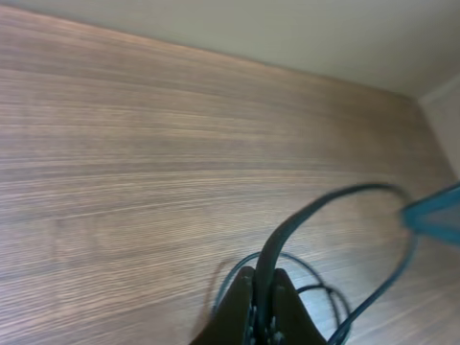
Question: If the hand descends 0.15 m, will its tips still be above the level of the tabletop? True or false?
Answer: true

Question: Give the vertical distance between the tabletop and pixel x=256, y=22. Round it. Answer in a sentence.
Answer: It's 0.08 m up.

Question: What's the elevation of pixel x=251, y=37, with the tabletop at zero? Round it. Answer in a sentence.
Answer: Its height is 0.05 m.

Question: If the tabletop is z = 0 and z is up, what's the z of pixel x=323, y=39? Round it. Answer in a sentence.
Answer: Its height is 0.09 m.

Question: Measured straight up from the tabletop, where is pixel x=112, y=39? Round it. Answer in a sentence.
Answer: It's 0.00 m up.

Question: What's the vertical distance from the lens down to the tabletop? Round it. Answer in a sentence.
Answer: It's 0.36 m up.

